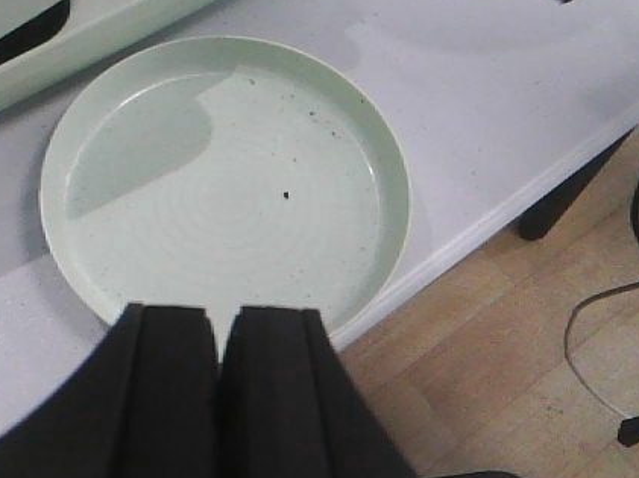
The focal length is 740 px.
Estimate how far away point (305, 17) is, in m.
0.450
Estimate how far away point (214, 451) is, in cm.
8.2
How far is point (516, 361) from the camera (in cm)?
115.6
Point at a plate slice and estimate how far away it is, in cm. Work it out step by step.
Pixel: (220, 175)
Edges: (45, 158), (408, 218)
Size in pixels = √((408 - 45)² + (218 - 158)²) = 368 px
Actual size ≈ 18.4 cm
Distance = focal length × actual size / size in pixels = 740 × 18.4 / 368 = 37.0 cm
